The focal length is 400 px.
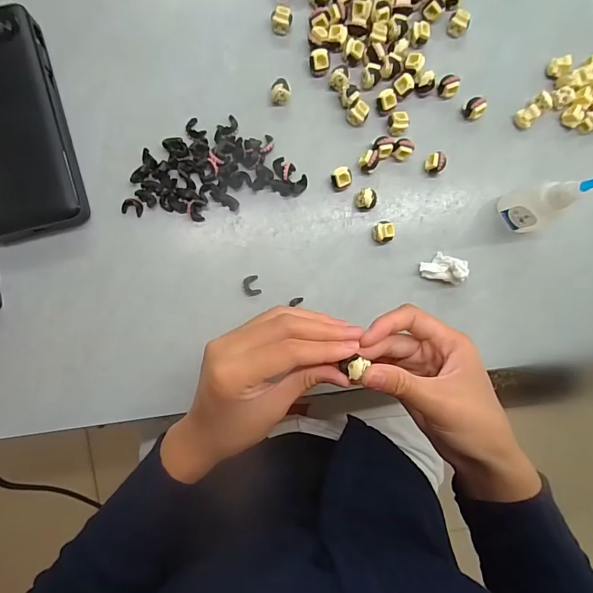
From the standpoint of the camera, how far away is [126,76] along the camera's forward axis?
12.61 inches

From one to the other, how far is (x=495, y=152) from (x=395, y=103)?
96 mm

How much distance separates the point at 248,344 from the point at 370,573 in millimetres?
167

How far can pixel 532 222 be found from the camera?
31.8 cm

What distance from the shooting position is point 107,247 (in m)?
0.312

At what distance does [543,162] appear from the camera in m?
0.348

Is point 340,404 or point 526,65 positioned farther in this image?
point 340,404

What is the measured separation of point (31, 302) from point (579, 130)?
469 millimetres

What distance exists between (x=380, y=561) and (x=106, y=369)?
0.812 feet

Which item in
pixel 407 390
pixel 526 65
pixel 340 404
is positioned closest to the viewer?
pixel 407 390

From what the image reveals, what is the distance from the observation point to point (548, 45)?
34.8cm

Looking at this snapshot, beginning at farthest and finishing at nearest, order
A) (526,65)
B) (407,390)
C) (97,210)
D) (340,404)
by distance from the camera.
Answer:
(340,404) > (526,65) > (97,210) > (407,390)

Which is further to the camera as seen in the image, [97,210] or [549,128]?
[549,128]

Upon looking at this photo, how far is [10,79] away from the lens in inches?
11.30

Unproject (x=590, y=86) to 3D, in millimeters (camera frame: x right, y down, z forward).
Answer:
(239, -170, 342)

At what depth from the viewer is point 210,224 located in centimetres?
31.9

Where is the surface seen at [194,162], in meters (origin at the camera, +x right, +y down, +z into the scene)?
(-0.081, -0.104, 0.312)

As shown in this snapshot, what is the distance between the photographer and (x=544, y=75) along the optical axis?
34.9 cm

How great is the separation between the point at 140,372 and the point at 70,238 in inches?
4.66

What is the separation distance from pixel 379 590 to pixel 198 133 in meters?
0.343

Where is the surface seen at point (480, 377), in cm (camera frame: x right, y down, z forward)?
(12.1, 5.5, 26.5)

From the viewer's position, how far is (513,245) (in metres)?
0.340

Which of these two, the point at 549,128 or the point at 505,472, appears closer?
the point at 505,472
